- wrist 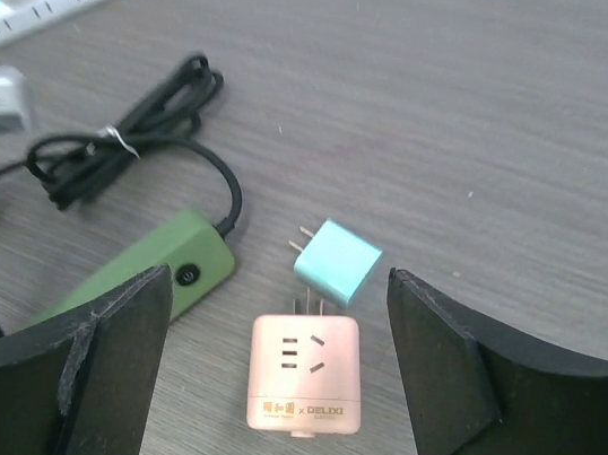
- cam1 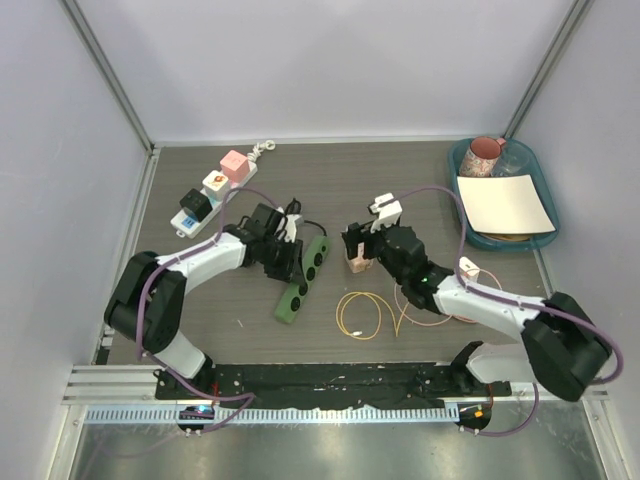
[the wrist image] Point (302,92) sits 374 mm from the camera.
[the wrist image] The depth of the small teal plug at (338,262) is 278 mm.
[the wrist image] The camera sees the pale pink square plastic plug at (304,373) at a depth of 221 mm.
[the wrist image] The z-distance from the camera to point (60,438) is 77 mm.
